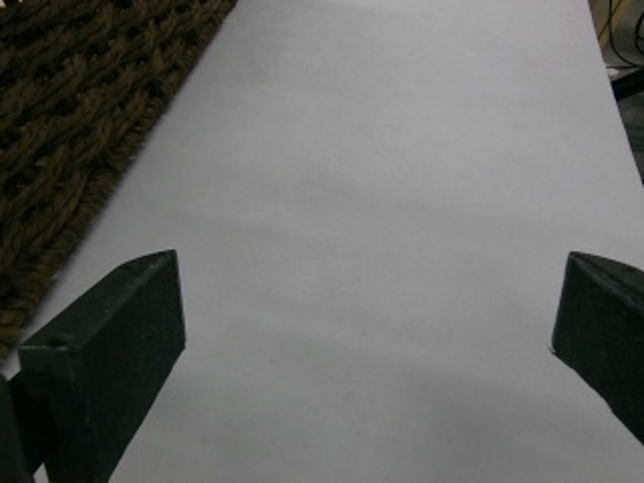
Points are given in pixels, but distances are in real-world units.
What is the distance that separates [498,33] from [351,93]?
0.342ft

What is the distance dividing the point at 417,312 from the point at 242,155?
0.292ft

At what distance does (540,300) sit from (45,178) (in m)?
0.15

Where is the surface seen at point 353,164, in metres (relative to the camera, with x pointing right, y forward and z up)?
(0.012, 0.170, 0.030)

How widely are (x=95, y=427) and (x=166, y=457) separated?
0.05m

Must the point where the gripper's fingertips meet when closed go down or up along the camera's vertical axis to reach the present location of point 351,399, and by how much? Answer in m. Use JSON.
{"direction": "down", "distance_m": 0.036}

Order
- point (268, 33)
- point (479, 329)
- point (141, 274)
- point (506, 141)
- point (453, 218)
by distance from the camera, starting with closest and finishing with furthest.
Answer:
point (141, 274), point (479, 329), point (453, 218), point (506, 141), point (268, 33)

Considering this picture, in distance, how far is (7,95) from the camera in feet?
0.35

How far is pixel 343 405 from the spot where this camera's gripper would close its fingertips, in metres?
0.04

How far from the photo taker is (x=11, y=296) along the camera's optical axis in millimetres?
116

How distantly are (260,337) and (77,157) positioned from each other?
78mm

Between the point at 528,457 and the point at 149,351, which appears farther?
the point at 528,457

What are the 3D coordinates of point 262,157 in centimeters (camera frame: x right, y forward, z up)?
(-2.3, 16.9, 3.2)

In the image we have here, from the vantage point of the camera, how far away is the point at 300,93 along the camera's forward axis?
0.641 feet

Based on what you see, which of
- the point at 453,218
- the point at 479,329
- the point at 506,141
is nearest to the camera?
the point at 479,329

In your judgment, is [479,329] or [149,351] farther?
[479,329]

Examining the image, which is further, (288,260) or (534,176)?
(534,176)

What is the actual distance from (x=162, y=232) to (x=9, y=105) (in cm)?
5.4

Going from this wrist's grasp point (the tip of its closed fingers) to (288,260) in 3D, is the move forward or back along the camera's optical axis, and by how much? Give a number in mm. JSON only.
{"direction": "forward", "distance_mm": 30}

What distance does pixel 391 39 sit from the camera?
22.8 cm

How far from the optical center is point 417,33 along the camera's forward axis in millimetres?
233

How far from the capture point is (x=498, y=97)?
20.2cm

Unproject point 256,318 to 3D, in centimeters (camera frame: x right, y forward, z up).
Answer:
(-1.9, 12.9, -2.3)

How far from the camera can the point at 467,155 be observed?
0.577ft

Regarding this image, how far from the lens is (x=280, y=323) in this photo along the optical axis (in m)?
0.13

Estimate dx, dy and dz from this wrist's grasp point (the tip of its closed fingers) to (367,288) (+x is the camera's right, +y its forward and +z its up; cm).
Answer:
(0.3, 2.4, -0.8)

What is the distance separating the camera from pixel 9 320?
0.375 feet
